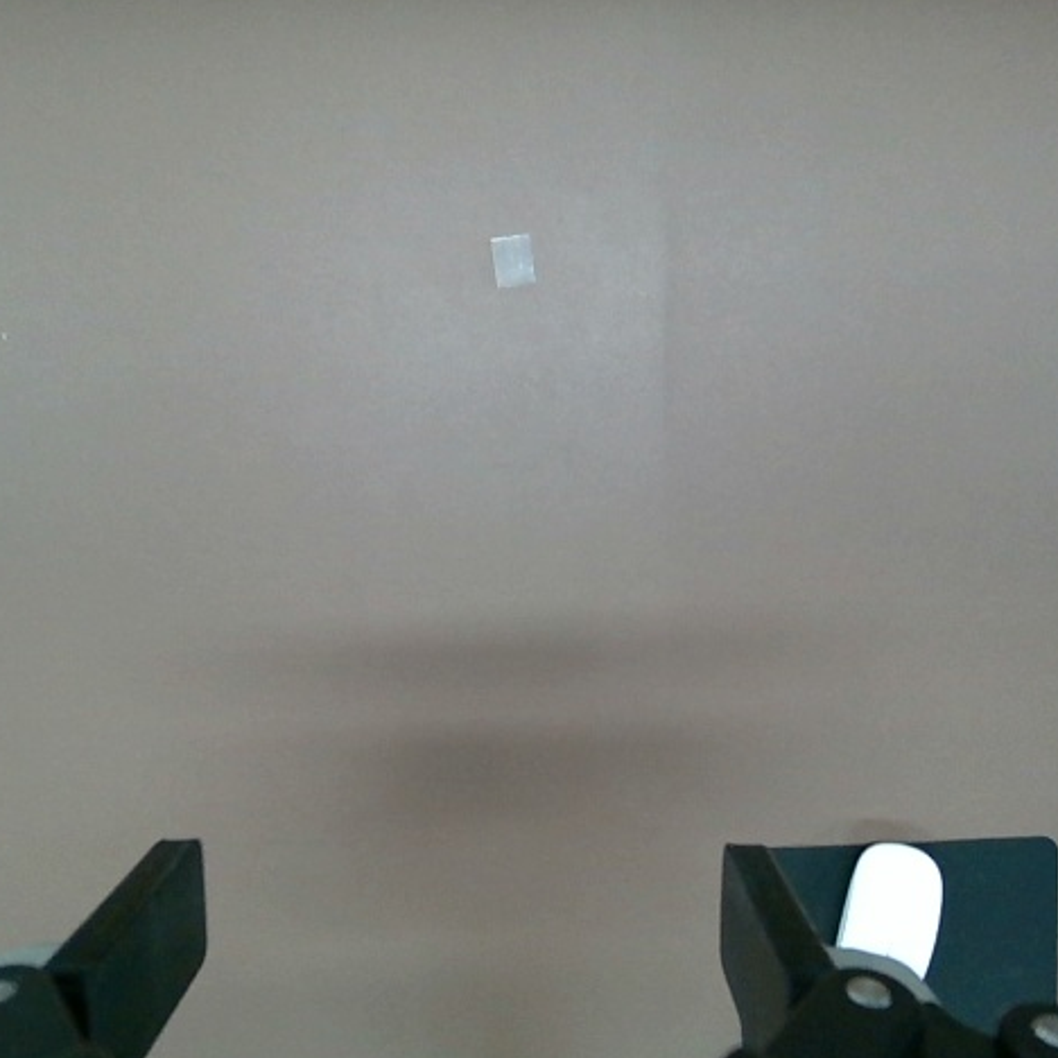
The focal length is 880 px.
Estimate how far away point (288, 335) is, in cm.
54.3
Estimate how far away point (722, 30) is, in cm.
51.4
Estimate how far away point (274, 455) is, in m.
0.551
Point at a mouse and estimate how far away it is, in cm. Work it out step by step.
Pixel: (891, 896)
Endpoints: (849, 890), (939, 920)
Size in the image = sqrt((939 - 849)^2 + (920 - 890)^2) = 95 px
True size: about 5.6 cm
Distance = focal length * true size / size in the image = 880 * 5.6 / 95 = 51.9 cm
